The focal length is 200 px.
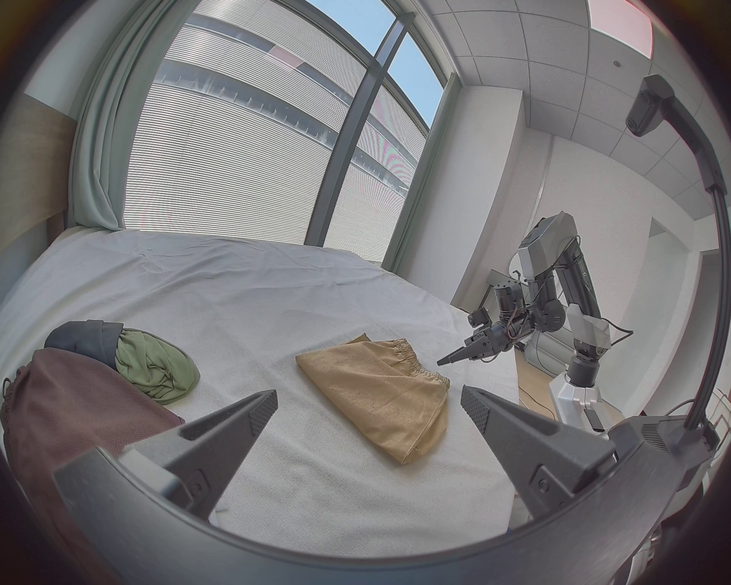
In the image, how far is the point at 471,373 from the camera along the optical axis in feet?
1.660

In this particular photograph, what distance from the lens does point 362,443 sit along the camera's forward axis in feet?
0.797

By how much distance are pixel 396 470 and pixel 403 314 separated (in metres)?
0.580

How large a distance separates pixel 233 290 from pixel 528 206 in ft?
9.985

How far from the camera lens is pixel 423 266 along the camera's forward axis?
7.000ft

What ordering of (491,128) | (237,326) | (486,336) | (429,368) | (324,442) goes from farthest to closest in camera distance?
(491,128) → (429,368) → (237,326) → (486,336) → (324,442)

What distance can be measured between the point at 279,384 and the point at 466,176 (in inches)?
92.90

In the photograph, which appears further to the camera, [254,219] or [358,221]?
[358,221]

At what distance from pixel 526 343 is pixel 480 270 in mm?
1133

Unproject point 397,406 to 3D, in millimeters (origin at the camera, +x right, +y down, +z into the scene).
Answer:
(51, 177, 279)

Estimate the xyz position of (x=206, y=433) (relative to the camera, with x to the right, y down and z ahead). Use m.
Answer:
(-0.052, 0.046, 0.045)

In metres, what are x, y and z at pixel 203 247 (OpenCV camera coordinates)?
(-0.688, -0.193, 0.682)

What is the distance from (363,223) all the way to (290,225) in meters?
0.709

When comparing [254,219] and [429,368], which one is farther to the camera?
[254,219]

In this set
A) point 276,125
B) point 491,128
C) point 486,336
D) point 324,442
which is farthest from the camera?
point 491,128

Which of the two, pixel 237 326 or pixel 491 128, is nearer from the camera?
pixel 237 326

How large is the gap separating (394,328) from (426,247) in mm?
1697

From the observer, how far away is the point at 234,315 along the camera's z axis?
392mm

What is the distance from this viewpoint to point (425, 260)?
2113 mm

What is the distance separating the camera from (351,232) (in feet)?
5.848

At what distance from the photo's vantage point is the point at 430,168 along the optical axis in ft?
6.158

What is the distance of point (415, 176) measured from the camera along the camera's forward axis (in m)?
1.895

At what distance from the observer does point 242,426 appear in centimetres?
6.1
